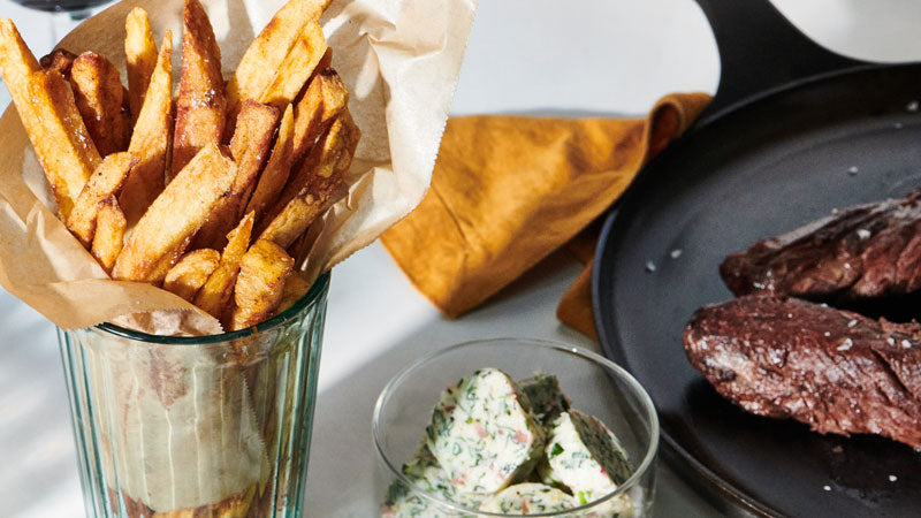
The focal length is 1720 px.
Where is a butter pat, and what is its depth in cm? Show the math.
Location: (485, 433)
Opposite edges: (481, 370), (488, 492)
Size in pixels = √((488 - 481)² + (492 - 370)²) = 122 px
True size ≈ 3.8 cm
Depth = focal length · true size / size in pixels = 1720 · 3.8 / 122 = 53.6 cm
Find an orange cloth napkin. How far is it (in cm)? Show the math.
Location: (524, 199)
Opposite edges: (404, 271), (708, 96)
Size in pixels = √((708 - 404)² + (271 - 96)²) = 351 px
True size ≈ 15.0 cm
Depth = focal length · true size / size in pixels = 1720 · 15.0 / 351 = 73.5 cm
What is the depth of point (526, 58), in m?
0.886
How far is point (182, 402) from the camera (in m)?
0.487
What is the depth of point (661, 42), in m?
0.907
